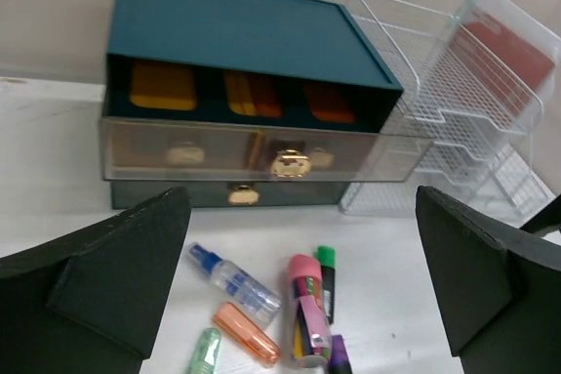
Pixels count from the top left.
axial distance tip to the box at pixel <239, 83> - 11.9 in.
the bottle at pixel <259, 303> from gripper fingertips - 12.9 in.
end effector lateral offset to the box at pixel <239, 83> - Left: 3.6 in.
the purple marker fingertip range - 13.6 in.
the green-capped highlighter side relative to gripper (left/right) - Left.
